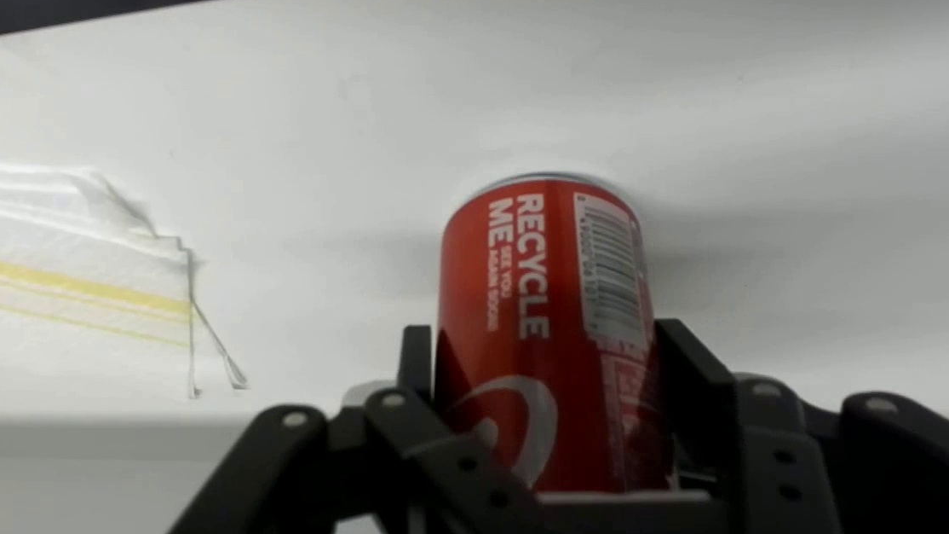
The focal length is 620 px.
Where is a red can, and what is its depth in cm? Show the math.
Pixel: (544, 319)
Edges: (436, 350), (652, 326)
Apparent span = √((652 - 436)² + (350 - 326)²) = 217 px
Physical span ≈ 5.2 cm
Depth = focal length · physical span / apparent span = 620 · 5.2 / 217 = 14.9 cm
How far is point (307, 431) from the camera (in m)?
0.112
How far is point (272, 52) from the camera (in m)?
0.139
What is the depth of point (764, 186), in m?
0.162
